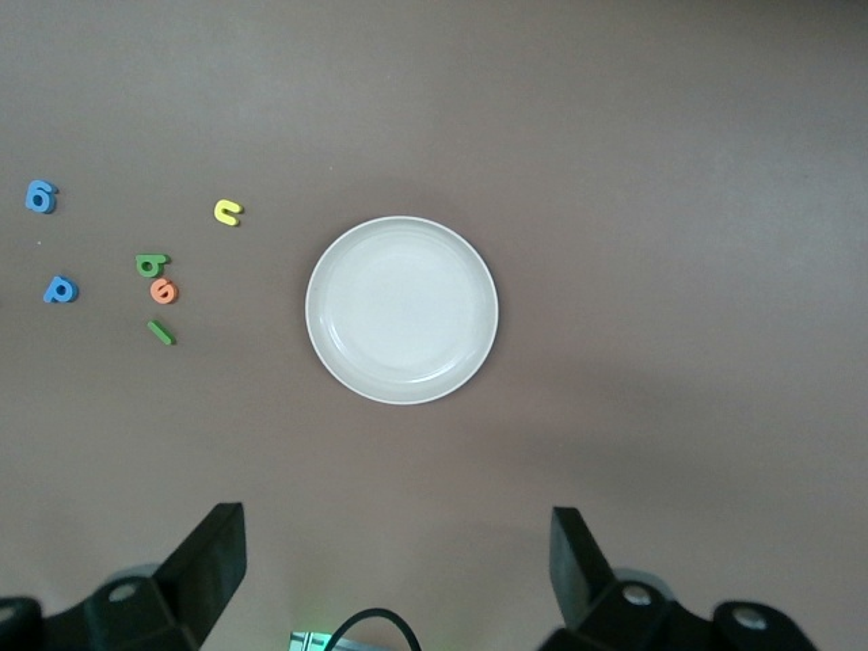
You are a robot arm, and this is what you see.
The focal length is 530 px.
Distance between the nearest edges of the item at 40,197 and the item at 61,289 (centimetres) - 6.9 centimeters
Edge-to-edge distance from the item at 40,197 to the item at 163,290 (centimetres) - 12.5 centimeters
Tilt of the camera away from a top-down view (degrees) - 13 degrees
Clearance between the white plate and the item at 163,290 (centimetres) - 14.3 centimeters
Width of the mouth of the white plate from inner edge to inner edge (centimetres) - 18.8 centimeters
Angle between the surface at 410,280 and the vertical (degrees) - 89 degrees
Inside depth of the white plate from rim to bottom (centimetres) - 1.7 centimeters
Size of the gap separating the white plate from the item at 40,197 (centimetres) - 28.1 centimeters
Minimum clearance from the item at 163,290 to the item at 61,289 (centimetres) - 8.3 centimeters
